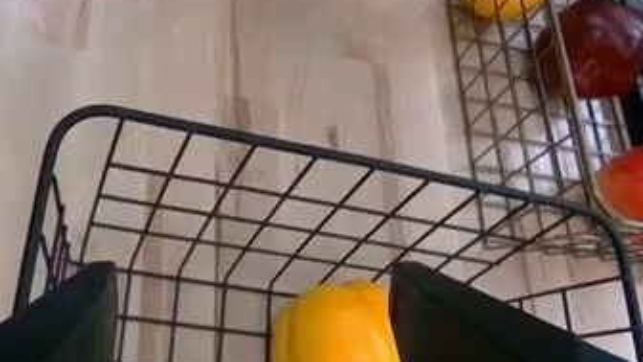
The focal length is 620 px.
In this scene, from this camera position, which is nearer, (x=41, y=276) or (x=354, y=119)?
(x=41, y=276)

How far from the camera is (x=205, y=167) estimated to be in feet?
1.273

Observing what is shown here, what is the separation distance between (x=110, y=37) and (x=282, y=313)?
0.207 metres

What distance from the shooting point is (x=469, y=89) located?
1.680ft

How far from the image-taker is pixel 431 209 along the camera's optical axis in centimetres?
45.3

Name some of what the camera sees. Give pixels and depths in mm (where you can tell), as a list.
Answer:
- yellow pepper [339,361]: 309 mm
- basket [175,177]

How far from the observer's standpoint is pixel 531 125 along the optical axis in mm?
526

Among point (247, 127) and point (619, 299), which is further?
point (619, 299)

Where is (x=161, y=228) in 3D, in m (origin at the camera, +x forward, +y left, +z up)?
(0.361, 0.095, -0.028)

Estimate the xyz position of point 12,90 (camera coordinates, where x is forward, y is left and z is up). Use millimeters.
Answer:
(348, 183, 54)

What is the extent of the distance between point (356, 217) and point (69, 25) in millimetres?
224

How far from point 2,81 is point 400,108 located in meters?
0.276

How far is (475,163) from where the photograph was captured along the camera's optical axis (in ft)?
1.589

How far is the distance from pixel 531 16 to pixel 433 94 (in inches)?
4.77

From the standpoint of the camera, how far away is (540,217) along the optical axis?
492mm

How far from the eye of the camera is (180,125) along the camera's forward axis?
0.825 feet

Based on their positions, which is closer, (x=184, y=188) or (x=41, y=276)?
(x=41, y=276)

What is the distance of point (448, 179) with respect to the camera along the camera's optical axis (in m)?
0.302
